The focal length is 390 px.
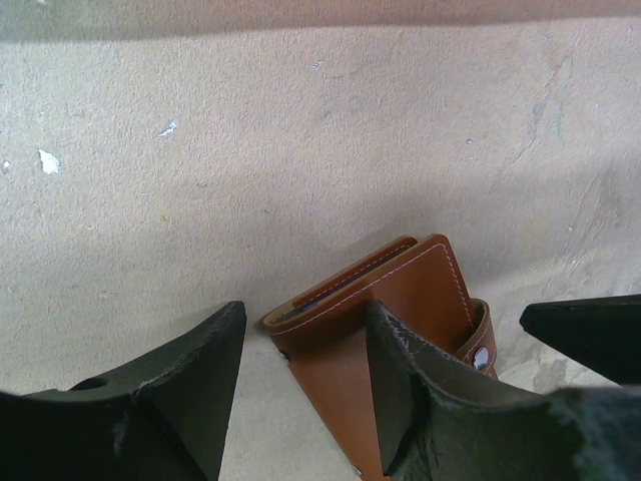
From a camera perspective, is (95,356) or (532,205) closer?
(95,356)

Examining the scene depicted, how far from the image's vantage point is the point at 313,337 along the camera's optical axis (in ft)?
0.487

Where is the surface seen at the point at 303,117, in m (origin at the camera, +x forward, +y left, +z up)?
(0.139, 0.008, 0.045)

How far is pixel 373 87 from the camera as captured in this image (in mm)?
143

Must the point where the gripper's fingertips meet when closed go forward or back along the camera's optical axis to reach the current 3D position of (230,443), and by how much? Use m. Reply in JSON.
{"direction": "forward", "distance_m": 0.021}

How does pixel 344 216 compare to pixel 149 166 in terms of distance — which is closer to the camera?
pixel 149 166

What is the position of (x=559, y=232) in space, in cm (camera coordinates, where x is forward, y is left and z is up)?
(19.4, -11.7, 0.6)

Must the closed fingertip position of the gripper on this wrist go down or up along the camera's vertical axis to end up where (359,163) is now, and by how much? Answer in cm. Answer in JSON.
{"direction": "up", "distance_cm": 5.6}

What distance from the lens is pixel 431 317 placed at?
0.159 m

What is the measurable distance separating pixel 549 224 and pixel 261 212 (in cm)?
14.1

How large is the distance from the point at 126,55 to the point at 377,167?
92 mm

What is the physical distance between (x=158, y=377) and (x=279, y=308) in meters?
0.082

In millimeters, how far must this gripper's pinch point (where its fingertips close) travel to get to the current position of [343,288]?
17

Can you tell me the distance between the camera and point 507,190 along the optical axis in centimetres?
17.6

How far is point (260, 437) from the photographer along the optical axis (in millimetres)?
173

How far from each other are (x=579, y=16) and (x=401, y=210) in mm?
111

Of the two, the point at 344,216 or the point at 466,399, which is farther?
the point at 344,216

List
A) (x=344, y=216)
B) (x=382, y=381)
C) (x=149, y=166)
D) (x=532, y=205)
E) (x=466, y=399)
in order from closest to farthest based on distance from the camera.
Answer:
(x=466, y=399) < (x=382, y=381) < (x=149, y=166) < (x=344, y=216) < (x=532, y=205)

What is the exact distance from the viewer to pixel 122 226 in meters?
0.130

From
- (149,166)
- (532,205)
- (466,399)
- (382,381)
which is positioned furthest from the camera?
(532,205)

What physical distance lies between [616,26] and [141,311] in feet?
0.754

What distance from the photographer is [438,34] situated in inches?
5.72

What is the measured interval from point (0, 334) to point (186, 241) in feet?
0.221

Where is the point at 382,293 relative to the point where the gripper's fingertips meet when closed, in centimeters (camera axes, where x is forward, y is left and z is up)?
(0.2, -3.0, 0.6)

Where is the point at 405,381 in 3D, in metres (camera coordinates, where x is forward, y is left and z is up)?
(0.081, -0.016, -0.028)

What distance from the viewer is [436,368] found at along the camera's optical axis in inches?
3.24

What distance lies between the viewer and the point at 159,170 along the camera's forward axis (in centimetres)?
12.9
